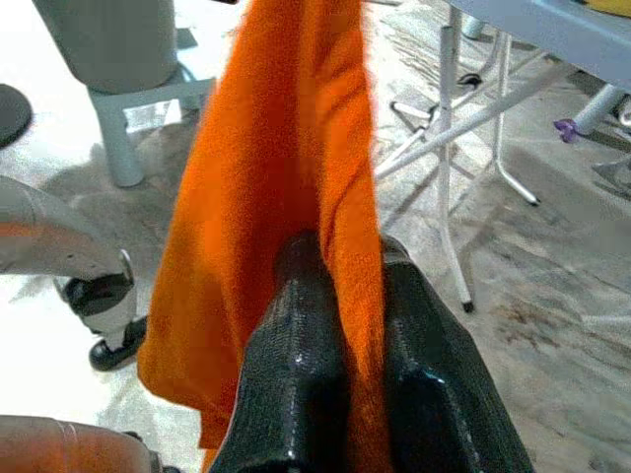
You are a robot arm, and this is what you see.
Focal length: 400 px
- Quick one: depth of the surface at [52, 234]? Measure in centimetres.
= 43
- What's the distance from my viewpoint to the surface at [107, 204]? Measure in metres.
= 1.05
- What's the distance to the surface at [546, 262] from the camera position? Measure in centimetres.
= 112
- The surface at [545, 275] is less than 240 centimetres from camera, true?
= yes
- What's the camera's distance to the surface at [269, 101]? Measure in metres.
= 0.08
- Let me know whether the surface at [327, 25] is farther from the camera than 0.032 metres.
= yes
